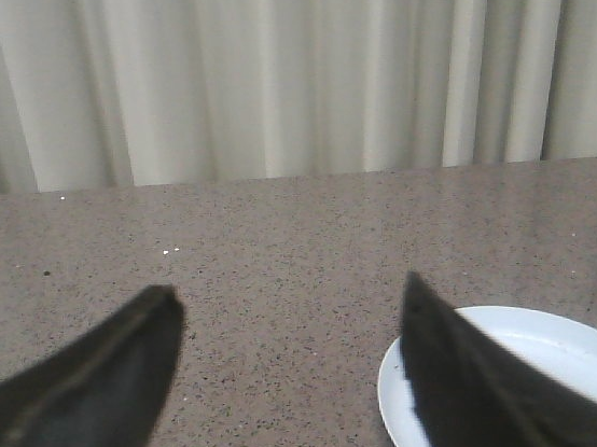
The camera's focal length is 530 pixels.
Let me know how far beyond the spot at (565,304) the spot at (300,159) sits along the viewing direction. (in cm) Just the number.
27.9
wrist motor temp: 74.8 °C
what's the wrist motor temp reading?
74.8 °C
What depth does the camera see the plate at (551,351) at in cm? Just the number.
39.3
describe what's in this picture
Two blurry dark gripper fingers over a speckled brown surface, with part of a white plate at the lower right and a pale, vertically folded backdrop behind.
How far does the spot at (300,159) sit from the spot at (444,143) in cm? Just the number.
19.9
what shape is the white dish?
round, partly cut off
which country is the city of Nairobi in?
Nairobi is in Kenya.
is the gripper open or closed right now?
It looks open, with a wide gap between the two blurry fingers.
